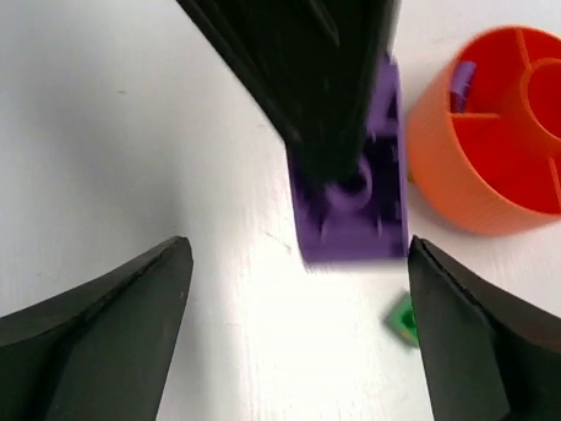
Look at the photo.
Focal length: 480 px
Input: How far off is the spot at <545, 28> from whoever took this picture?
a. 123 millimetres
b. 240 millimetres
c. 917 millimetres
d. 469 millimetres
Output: d
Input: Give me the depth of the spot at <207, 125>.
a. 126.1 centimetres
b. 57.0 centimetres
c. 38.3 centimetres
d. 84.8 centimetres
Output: c
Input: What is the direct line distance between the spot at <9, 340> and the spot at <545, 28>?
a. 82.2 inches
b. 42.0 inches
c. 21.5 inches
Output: c
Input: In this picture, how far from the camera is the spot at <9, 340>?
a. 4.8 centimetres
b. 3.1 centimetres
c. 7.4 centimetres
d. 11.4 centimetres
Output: c
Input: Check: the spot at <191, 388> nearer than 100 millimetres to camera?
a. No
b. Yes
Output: a
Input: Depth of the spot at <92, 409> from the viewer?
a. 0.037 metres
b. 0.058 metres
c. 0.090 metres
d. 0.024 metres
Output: c
